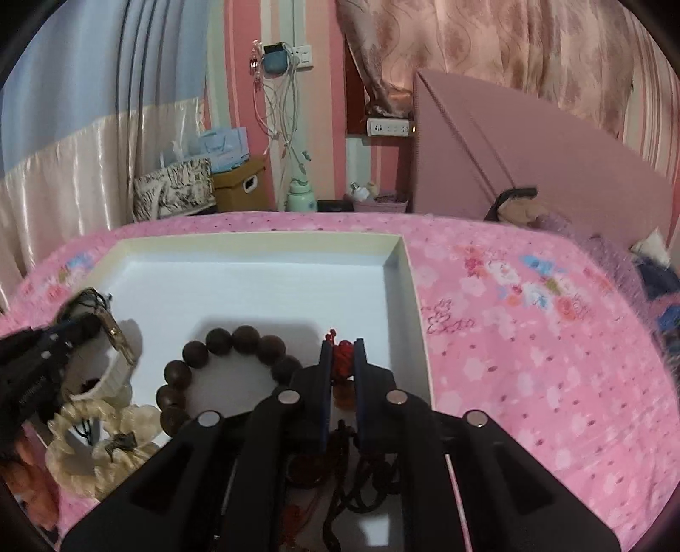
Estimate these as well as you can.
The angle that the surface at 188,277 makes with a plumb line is 90°.
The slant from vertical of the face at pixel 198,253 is 15°.
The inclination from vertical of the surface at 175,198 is 17°.
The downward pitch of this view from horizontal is 40°.
